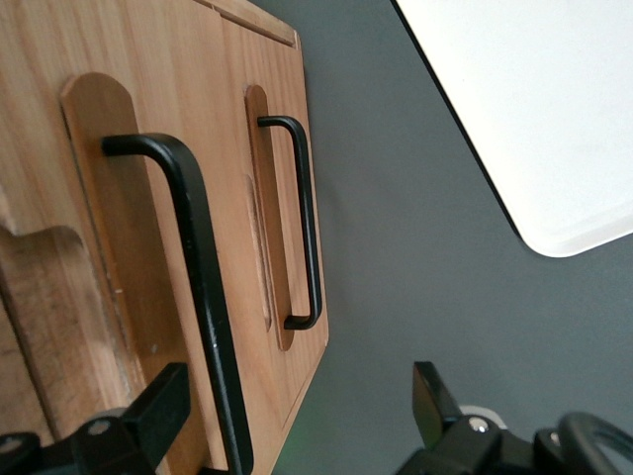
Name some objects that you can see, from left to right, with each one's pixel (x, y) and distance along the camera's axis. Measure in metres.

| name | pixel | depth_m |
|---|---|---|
| wooden cabinet | [94, 314] | 0.136 |
| white tray | [542, 90] | 0.322 |

